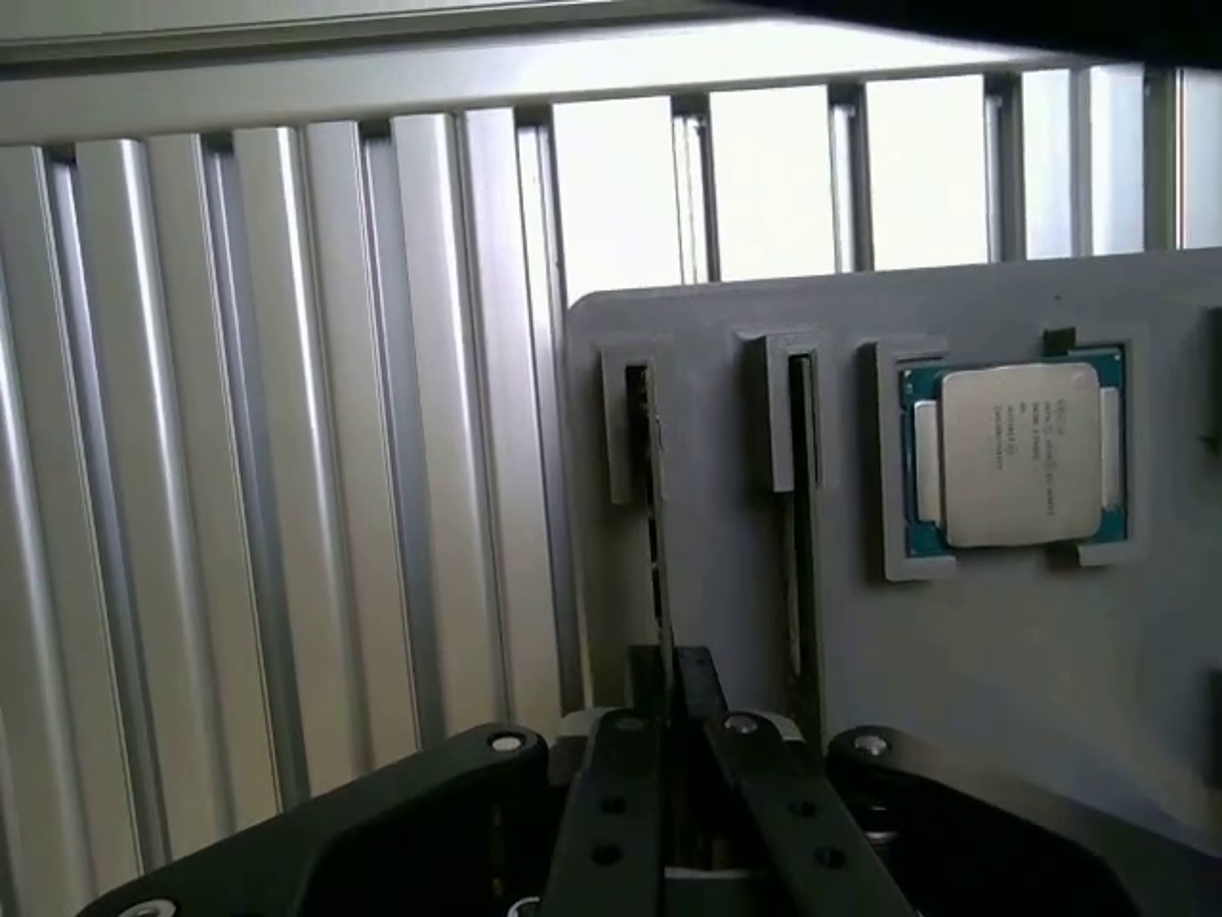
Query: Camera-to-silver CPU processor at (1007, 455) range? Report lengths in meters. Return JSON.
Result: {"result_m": 0.171}
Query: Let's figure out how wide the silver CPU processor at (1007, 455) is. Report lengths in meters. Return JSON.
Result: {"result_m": 0.045}
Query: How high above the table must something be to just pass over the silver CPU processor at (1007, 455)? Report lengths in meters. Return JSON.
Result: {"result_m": 0.022}
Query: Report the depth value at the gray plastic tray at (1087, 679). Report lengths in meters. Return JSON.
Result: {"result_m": 0.191}
